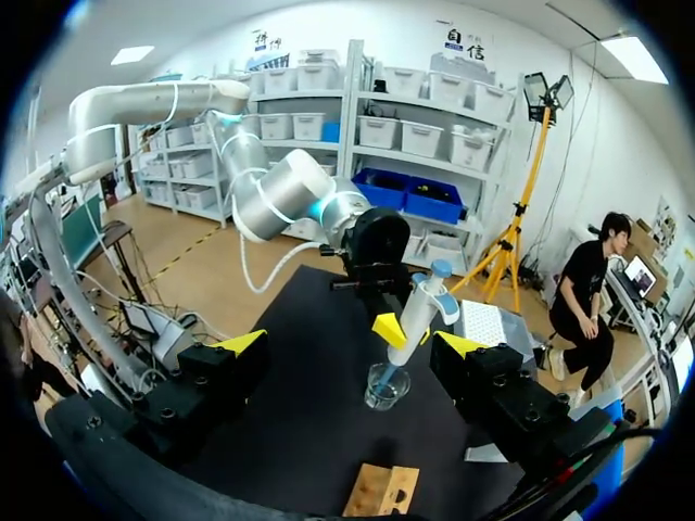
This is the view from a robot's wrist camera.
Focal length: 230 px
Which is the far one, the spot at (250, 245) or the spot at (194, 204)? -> the spot at (194, 204)
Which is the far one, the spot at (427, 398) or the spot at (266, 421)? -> the spot at (427, 398)
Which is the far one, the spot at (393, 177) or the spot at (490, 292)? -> the spot at (393, 177)
